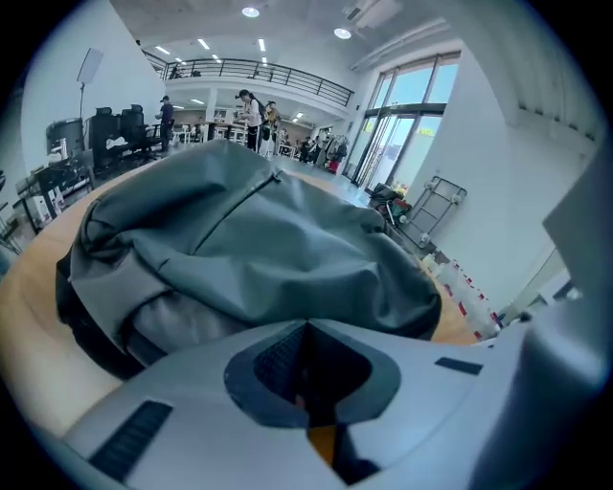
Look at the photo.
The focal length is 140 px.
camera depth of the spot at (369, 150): 3.89 m
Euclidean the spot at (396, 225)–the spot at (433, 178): 1.09 m
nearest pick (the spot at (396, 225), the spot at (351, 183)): the spot at (396, 225)
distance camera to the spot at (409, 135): 2.47 m
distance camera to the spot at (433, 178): 1.87 m
